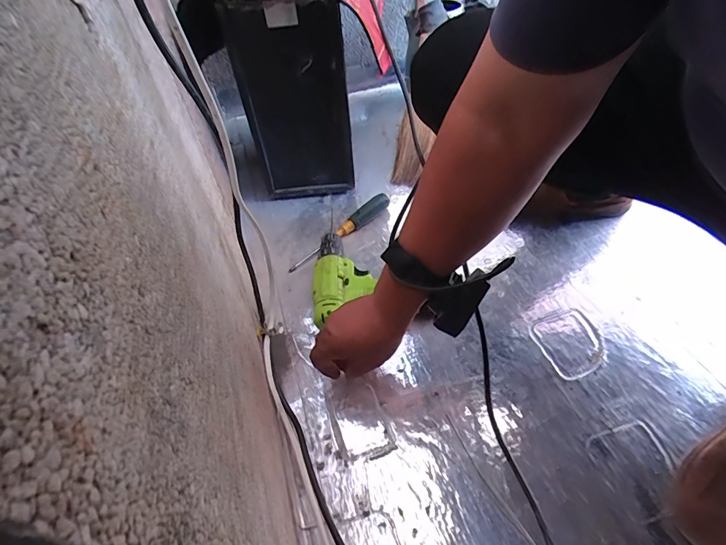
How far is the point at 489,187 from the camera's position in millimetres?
336

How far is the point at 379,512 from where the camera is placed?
1.415 ft

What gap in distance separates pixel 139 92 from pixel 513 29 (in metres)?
0.253

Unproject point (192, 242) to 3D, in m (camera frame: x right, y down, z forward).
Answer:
(-0.133, -0.023, 0.320)

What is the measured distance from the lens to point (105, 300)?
0.153 meters

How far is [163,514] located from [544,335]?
0.533 metres

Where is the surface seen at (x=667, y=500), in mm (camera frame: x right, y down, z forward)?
(313, 233, 422)

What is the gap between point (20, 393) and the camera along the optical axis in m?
0.097

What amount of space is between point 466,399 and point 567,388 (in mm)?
130

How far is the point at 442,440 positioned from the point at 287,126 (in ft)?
1.784

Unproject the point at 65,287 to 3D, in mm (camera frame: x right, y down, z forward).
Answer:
(-93, 5, 129)

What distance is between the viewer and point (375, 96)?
1064mm

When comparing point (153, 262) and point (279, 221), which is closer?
point (153, 262)

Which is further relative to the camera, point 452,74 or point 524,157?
point 452,74

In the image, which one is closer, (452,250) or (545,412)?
(452,250)

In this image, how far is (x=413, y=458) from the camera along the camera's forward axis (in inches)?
18.36

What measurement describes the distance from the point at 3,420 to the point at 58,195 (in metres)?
0.082

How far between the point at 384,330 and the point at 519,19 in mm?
304

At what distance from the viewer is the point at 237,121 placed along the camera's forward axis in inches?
39.82

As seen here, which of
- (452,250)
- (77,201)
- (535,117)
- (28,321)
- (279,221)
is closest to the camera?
(28,321)

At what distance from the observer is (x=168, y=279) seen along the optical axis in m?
0.234

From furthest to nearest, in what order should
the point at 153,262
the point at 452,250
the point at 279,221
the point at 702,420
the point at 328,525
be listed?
the point at 279,221
the point at 702,420
the point at 328,525
the point at 452,250
the point at 153,262

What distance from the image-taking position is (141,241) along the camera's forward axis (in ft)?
0.686
